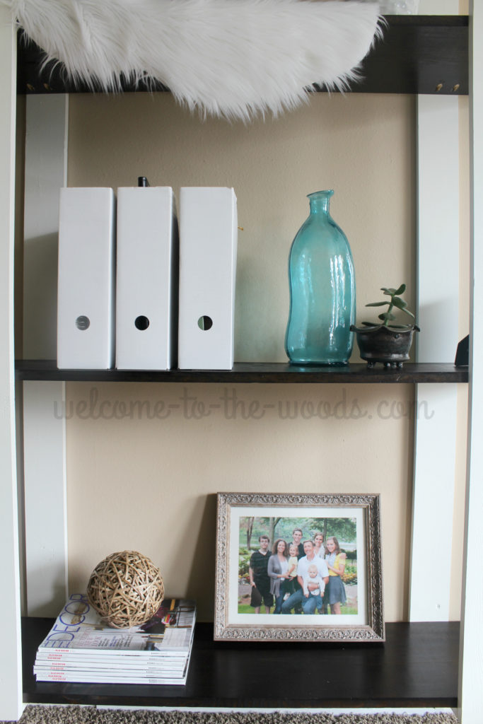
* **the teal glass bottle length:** 30.6 cm.
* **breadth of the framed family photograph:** 31.3 cm.
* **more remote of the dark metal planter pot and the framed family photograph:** The framed family photograph.
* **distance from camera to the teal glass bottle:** 114.5 cm.
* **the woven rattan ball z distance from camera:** 110.9 cm.
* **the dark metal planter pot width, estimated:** 8.8 cm.
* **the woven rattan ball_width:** 13.0 cm.
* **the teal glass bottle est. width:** 11.3 cm.
